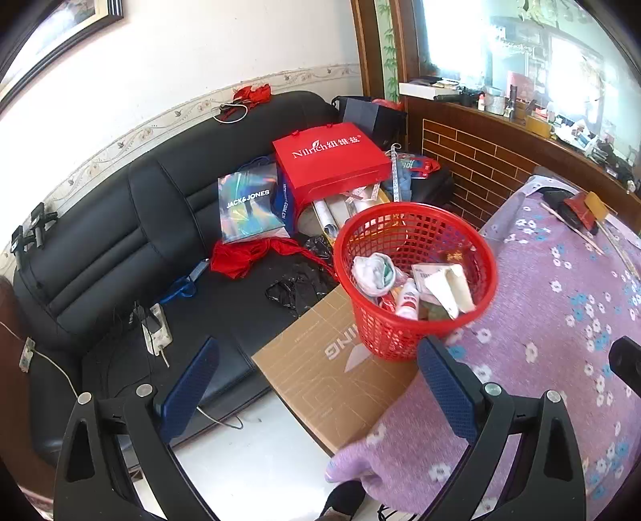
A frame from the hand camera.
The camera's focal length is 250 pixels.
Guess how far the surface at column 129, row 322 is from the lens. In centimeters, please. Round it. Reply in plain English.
The surface at column 129, row 322 is at a depth of 72 cm.

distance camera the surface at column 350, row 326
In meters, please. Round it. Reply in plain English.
The estimated depth of the surface at column 350, row 326 from the camera is 0.42 m.

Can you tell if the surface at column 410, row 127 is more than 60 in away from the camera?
No

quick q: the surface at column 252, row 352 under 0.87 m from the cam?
Yes

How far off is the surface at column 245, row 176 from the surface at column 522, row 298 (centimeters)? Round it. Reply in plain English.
In the real scene, the surface at column 522, row 298 and the surface at column 245, row 176 are separated by 89 cm, point to point.

